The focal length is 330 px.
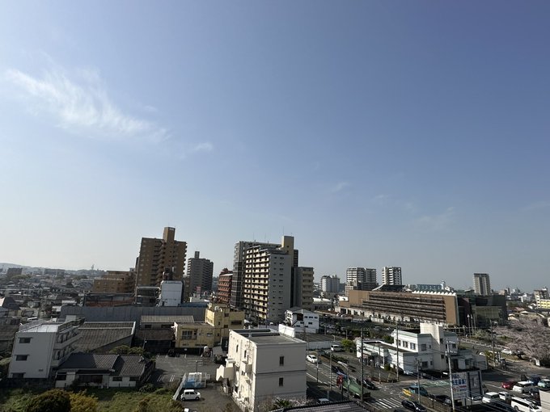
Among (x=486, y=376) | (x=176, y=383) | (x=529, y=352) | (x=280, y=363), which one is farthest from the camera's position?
(x=529, y=352)

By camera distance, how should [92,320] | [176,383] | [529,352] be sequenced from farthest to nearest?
[92,320] → [529,352] → [176,383]

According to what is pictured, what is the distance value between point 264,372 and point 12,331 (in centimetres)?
4909

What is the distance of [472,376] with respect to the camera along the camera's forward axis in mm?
38938

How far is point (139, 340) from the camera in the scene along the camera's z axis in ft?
187

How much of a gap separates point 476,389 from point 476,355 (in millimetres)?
13964

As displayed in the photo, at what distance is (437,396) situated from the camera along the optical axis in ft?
121

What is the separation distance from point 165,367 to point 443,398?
36.1 metres

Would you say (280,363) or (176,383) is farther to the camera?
(176,383)

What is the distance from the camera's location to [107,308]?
7325 centimetres

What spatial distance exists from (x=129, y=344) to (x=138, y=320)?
62.3 feet

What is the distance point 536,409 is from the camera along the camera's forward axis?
3145 cm

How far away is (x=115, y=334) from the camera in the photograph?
2189 inches

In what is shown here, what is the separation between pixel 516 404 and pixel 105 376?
4435 centimetres

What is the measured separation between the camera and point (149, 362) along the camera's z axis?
1663 inches

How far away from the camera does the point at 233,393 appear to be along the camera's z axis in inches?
1410

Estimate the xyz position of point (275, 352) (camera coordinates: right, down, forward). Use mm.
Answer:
(39, 14247, 31938)

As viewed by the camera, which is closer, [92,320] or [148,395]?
[148,395]

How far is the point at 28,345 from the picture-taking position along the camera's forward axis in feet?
127

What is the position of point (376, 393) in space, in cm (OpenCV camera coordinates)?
(1177, 2171, 3816)

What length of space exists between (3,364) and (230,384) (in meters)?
27.8

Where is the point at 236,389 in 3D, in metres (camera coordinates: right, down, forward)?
(-4.10, 19.62, 35.09)

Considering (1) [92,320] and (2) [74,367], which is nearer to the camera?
(2) [74,367]
